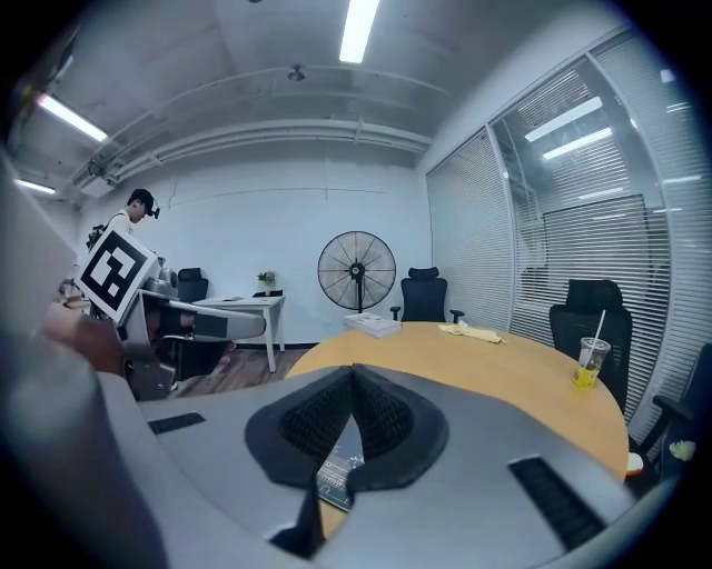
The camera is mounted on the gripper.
Along the camera's viewing axis, pixel column 330, row 133 is 1.63 meters out.
In this photo, of pixel column 473, row 302 and pixel column 246, row 363, the one closer to the camera is pixel column 473, row 302.
Pixel column 275, row 140 lies at roughly 1.60 meters from the camera.
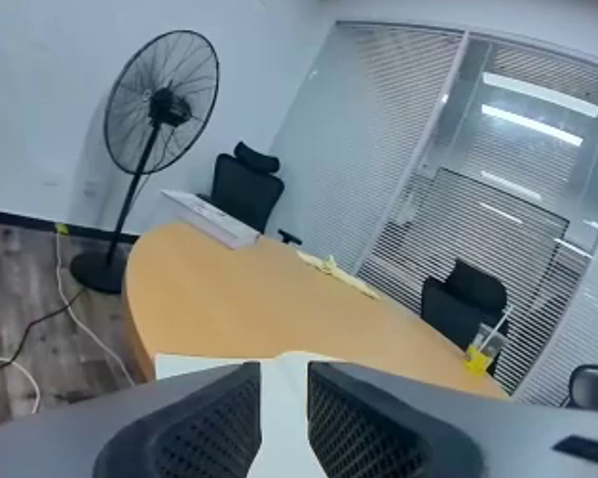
Along the camera's viewing axis, pixel column 204, row 188 is 2.09 meters out.
In this photo, of pixel column 154, row 31 and pixel column 469, row 336, the one closer to the camera is pixel column 469, row 336.
Pixel column 355, row 179 lies at roughly 1.78 meters from the camera.
